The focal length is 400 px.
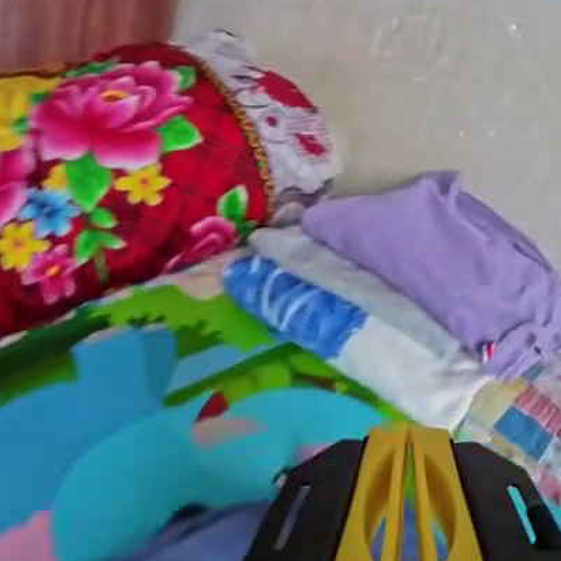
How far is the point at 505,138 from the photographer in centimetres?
58.6

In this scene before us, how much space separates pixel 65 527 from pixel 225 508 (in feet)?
0.501

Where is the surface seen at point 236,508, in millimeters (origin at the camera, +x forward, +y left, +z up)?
(314, 49, -192)

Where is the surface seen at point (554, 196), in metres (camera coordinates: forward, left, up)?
(0.538, -0.407, 0.166)

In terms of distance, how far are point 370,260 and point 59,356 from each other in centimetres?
40.7

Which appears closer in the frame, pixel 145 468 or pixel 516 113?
pixel 145 468

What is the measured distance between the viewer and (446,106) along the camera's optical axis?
65.8cm

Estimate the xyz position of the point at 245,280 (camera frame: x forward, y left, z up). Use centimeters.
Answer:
(55.5, 4.7, 0.1)

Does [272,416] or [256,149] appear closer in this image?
[272,416]

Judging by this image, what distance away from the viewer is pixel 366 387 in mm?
466

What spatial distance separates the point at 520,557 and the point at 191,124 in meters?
0.727

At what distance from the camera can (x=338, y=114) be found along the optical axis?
0.849m

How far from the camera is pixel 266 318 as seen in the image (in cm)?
53.0

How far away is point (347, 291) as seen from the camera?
481mm

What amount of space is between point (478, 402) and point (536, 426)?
0.092m

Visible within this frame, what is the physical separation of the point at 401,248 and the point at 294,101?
460 mm

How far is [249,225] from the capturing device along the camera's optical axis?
709 mm

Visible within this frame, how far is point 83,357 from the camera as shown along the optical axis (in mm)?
483

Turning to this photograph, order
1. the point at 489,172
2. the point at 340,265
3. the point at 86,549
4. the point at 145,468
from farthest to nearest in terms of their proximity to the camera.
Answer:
the point at 489,172 > the point at 340,265 > the point at 145,468 > the point at 86,549

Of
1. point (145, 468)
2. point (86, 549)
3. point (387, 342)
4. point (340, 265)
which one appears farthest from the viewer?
point (340, 265)

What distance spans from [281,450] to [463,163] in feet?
1.858

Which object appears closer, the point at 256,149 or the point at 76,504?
the point at 76,504

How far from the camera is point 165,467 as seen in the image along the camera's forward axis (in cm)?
35.4
